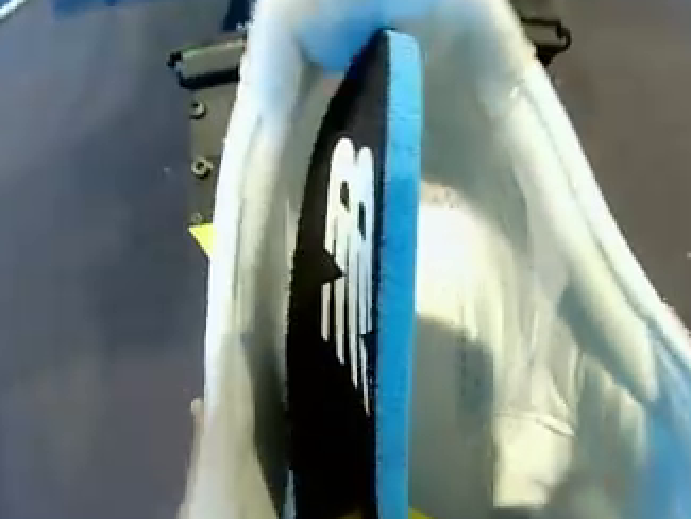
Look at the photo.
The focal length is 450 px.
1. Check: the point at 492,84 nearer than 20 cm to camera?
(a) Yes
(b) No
a
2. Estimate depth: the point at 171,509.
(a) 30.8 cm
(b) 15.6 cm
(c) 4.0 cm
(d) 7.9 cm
b
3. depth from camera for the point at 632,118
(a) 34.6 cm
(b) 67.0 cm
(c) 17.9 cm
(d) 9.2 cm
c
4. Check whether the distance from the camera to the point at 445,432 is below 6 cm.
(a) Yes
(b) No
b
